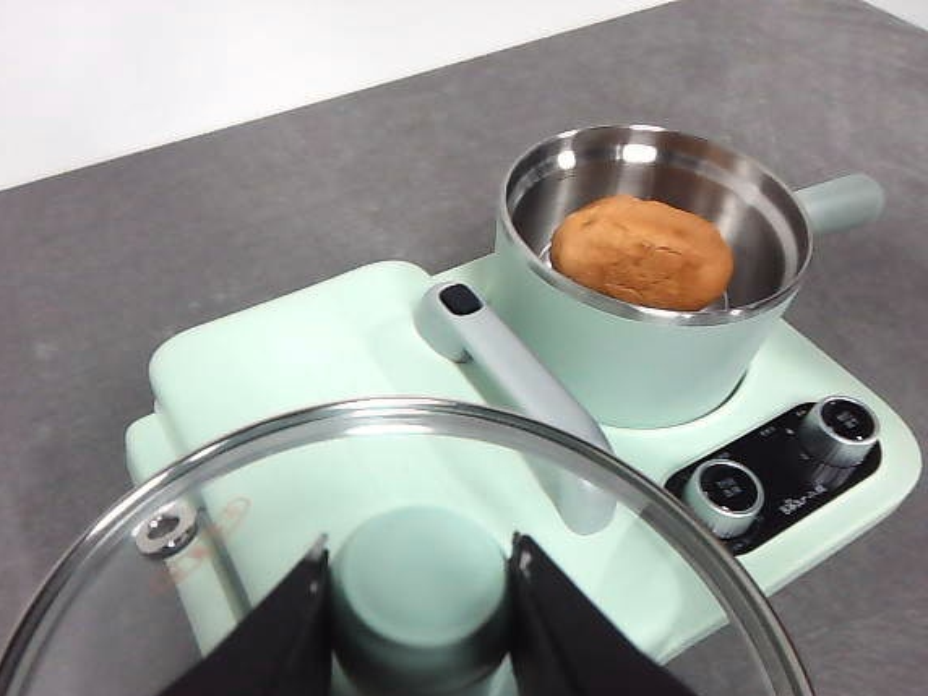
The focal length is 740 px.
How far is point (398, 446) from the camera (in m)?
0.201
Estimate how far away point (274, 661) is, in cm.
8.5
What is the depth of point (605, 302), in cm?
33.7
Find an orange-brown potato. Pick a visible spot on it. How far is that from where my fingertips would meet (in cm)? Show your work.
Where the fingertips would meet: pixel (426, 567), depth ≈ 12.3 cm
Orange-brown potato: pixel (640, 255), depth ≈ 36.9 cm
Ahead = object depth - fingertip depth = 36.9 - 12.3 = 24.6 cm
Right of the fingertips ≈ 10.8 cm
Down from the fingertips ≈ -9.7 cm
Distance = sqrt(ahead^2 + right^2 + down^2) = sqrt(24.6^2 + 10.8^2 + (-9.7)^2) = 28.6 cm
